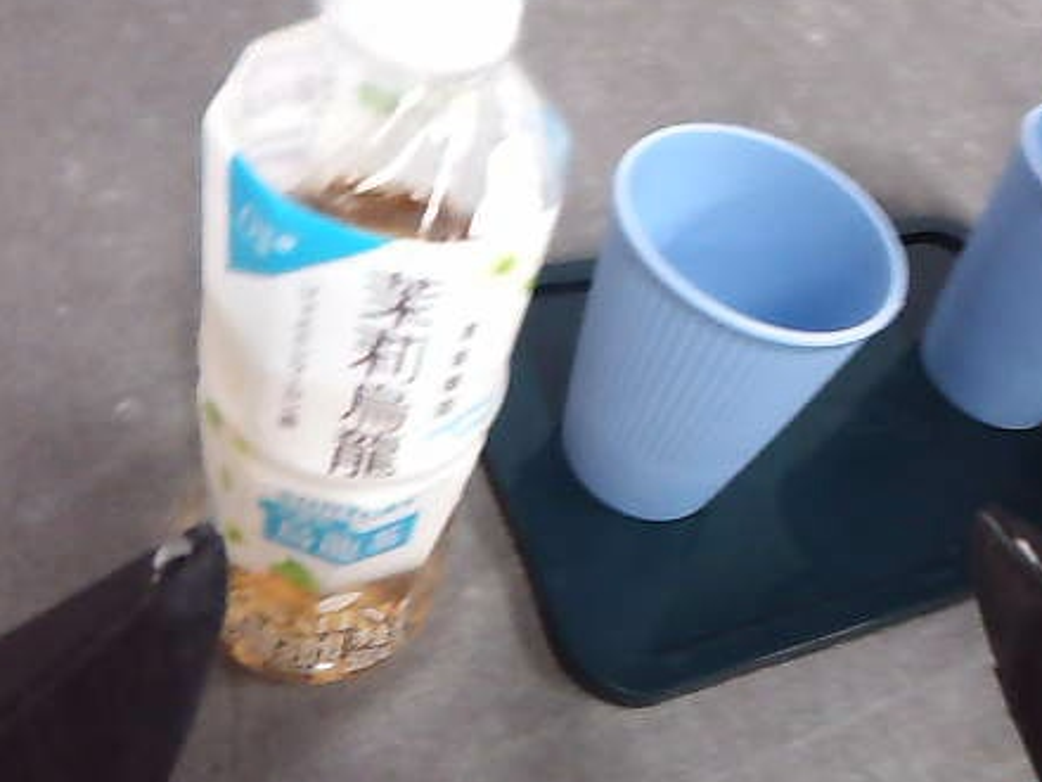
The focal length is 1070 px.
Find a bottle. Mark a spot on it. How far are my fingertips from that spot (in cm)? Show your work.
Where the fingertips would meet: pixel (611, 549), depth: about 12.3 cm
Bottle: pixel (382, 152), depth: about 17.1 cm
Ahead = object depth - fingertip depth = 17.1 - 12.3 = 4.8 cm
Right of the fingertips: about -3.6 cm
Down from the fingertips: about -5.2 cm
Distance = sqrt(ahead^2 + right^2 + down^2) = sqrt(4.8^2 + (-3.6)^2 + (-5.2)^2) = 7.9 cm
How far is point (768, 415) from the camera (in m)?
0.30
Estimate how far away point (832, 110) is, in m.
0.56
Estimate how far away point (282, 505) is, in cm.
22.4
